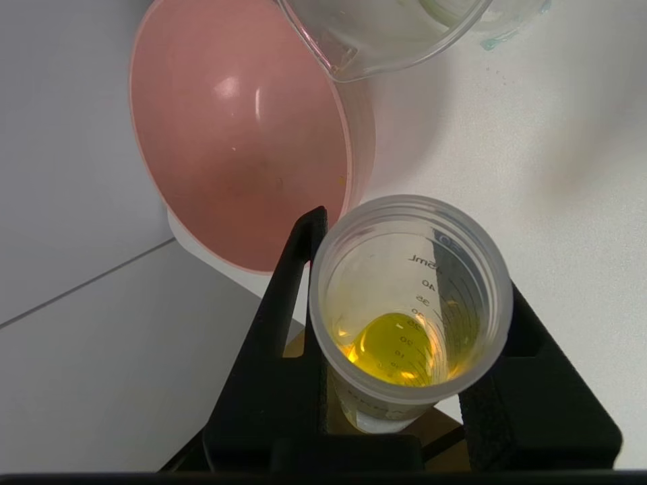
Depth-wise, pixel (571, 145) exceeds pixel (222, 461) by 140mm.
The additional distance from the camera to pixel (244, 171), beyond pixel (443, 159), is 45mm.
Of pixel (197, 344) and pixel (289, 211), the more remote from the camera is pixel (197, 344).
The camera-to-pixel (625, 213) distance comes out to 205mm.
